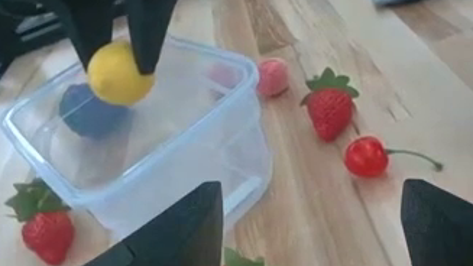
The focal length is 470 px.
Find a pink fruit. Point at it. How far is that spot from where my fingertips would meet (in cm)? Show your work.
Where the fingertips would meet: pixel (315, 198), depth ≈ 10.9 cm
Pink fruit: pixel (272, 68), depth ≈ 38.1 cm
Forward = object depth − fingertip depth = 38.1 − 10.9 = 27.2 cm
Right of the fingertips ≈ -0.8 cm
Down from the fingertips ≈ -5.9 cm
Distance = √(forward² + right² + down²) = √(27.2² + (-0.8)² + (-5.9)²) = 27.8 cm
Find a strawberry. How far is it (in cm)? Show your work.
Position in the image: (330, 106)
Opposite edges: (314, 78), (347, 126)
Size in the image = √((347 − 314)² + (126 − 78)²) = 58 px
Actual size ≈ 3.9 cm
Distance = focal length × actual size / size in the image = 470 × 3.9 / 58 = 31.6 cm
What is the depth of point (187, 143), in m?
0.23
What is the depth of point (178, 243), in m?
0.07
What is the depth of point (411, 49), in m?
0.38
